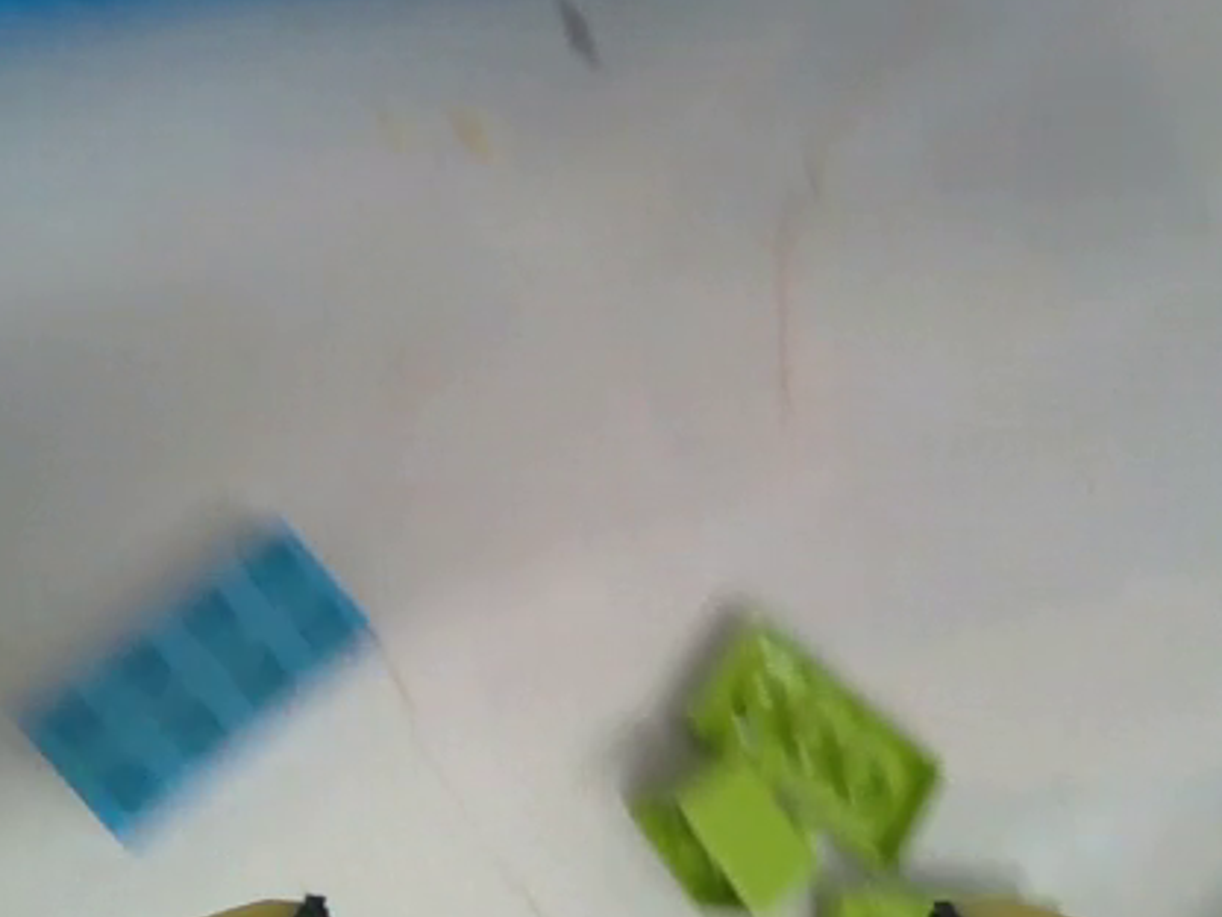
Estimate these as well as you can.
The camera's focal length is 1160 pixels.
Seen from the camera, the blue lego located at (268, 618) lies at a depth of 9 inches.
From the image, the width of the blue lego located at (268, 618) is estimated at 1 inch.
